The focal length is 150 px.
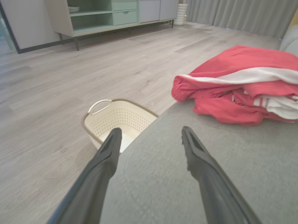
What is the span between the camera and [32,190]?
1.667ft

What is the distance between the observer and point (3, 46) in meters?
1.772

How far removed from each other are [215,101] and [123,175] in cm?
18.6

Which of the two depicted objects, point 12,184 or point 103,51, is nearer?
point 12,184

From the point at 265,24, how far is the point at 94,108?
3628 millimetres

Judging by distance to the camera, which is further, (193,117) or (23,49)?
(23,49)

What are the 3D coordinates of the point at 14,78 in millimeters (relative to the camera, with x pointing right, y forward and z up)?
(-1025, 1141, 260)

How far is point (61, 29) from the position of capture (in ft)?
5.209

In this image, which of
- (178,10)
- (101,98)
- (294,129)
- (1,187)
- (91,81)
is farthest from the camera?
(178,10)

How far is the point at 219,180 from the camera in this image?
63mm

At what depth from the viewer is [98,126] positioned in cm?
68.2

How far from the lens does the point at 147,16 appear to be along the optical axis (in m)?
2.255

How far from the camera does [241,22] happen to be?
301.5 cm

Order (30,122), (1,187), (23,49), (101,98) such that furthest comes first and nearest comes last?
1. (23,49)
2. (101,98)
3. (30,122)
4. (1,187)

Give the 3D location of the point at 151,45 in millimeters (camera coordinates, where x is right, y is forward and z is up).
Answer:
(30, 1935, 836)

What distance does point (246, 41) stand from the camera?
7.749 ft

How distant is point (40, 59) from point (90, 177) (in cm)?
178.5

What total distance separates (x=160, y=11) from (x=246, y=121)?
2699 millimetres

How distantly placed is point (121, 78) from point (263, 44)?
2.381 m

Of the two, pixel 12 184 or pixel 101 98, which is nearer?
pixel 12 184

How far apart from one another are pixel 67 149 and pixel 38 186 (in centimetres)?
16.9

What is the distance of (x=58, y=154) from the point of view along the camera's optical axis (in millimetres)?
627

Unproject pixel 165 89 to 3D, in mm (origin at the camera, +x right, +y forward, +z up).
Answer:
(112, 1072, 153)
